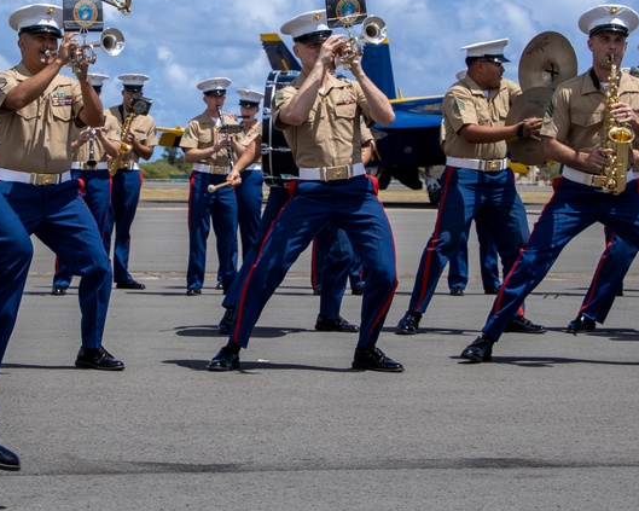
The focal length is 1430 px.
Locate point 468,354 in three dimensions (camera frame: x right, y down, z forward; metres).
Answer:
(0.86, 0.57, 8.40)

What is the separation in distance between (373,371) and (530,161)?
1881mm

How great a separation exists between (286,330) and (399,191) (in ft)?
188

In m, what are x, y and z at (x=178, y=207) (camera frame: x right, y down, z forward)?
(-3.98, -1.36, 40.18)

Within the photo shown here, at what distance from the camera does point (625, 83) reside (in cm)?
863

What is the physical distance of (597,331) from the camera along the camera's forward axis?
10543mm

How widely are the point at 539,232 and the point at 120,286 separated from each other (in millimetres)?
6832

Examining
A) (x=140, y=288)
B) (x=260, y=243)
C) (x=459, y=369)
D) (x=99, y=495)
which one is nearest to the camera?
(x=99, y=495)

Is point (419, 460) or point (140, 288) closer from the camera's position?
point (419, 460)

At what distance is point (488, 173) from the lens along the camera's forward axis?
10.9 metres

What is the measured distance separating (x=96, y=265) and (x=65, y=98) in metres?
1.16

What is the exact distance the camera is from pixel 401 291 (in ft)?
45.2

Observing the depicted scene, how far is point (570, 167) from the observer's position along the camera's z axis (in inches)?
334

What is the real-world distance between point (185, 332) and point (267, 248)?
2.16m

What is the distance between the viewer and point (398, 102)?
4048cm

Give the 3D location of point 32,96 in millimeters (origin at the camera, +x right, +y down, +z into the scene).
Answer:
(-1610, -892, 7900)

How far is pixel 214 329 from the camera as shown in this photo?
10480 millimetres

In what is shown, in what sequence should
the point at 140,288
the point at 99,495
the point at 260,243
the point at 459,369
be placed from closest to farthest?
1. the point at 99,495
2. the point at 459,369
3. the point at 260,243
4. the point at 140,288

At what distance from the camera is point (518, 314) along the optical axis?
10464 millimetres

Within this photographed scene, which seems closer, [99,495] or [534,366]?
[99,495]

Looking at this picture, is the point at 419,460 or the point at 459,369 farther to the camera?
the point at 459,369

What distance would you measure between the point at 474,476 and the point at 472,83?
21.1 ft

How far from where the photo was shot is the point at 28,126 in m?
8.40
